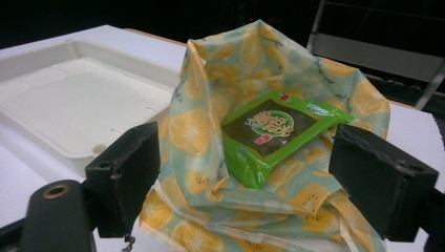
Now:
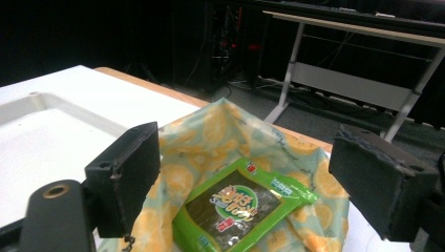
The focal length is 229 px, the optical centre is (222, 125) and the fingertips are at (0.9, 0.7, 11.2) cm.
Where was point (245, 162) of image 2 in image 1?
[277, 92]
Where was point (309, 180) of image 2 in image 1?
[344, 104]
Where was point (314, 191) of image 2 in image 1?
[350, 113]
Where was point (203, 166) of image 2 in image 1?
[236, 97]
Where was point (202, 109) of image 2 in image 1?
[239, 28]
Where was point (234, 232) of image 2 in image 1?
[272, 144]
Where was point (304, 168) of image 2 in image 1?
[340, 93]
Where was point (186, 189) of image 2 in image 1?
[222, 111]
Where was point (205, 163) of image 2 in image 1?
[237, 95]
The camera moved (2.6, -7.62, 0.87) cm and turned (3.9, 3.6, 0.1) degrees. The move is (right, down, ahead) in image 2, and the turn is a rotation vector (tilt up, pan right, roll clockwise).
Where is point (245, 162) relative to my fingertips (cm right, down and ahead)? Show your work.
In image 1: (277, 92)
Lens distortion: small
With the camera's turn undone = (277, 92) rotated by (-3.9, -3.6, -0.1) degrees = (262, 108)
Parallax in y = 108 − 162 = -54 px
Pixels from centre = 108 − 125 = -17 px
Depth = (focal length × move down − pixels from centre × move ahead) ÷ parallax = (229 × (-7.62) − (-17) × 0.87) ÷ (-54) = (-1744.98 − (-14.79)) ÷ (-54) = -1730.19 ÷ (-54) = 32.0 cm
Right of the camera = (x − centre x) × depth ÷ focal length = (245 − 222) × 32.0 ÷ 229 = 3.2 cm
Down from the camera = (y − centre y) × depth ÷ focal length = (162 − 125) × 32.0 ÷ 229 = 5.2 cm
Offset = (right, down, depth) − fingertips = (3.2, 5.2, 32.0) − (0.9, 0.7, 11.2) = (2.3, 4.5, 20.8) cm
Is that point where the fingertips would close? no
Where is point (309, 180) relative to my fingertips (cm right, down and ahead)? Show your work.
In image 1: (344, 104)
Lens distortion: small
With the camera's turn undone = (344, 104) rotated by (-3.9, -3.6, -0.1) degrees = (326, 120)
Parallax in y = 120 − 180 = -60 px
Pixels from centre = 120 − 125 = -5 px
Depth = (focal length × move down − pixels from centre × move ahead) ÷ parallax = (229 × (-7.62) − (-5) × 0.87) ÷ (-60) = (-1744.98 − (-4.35)) ÷ (-60) = -1740.63 ÷ (-60) = 29.0 cm
Right of the camera = (x − centre x) × depth ÷ focal length = (309 − 222) × 29.0 ÷ 229 = 11.0 cm
Down from the camera = (y − centre y) × depth ÷ focal length = (180 − 125) × 29.0 ÷ 229 = 7.0 cm
Offset = (right, down, depth) − fingertips = (11.0, 7.0, 29.0) − (0.9, 0.7, 11.2) = (10.1, 6.3, 17.8) cm
Is that point where the fingertips would close? no
